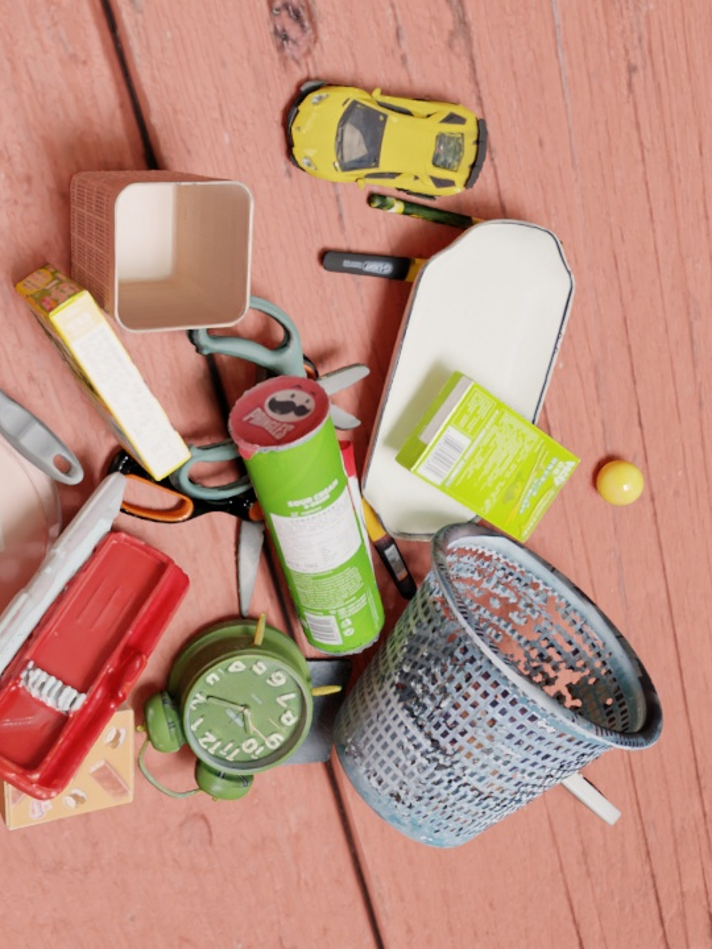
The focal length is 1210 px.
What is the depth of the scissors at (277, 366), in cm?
86.6
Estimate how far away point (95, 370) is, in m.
0.787
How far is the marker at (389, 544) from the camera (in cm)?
100.6
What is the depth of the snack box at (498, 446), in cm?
96.3
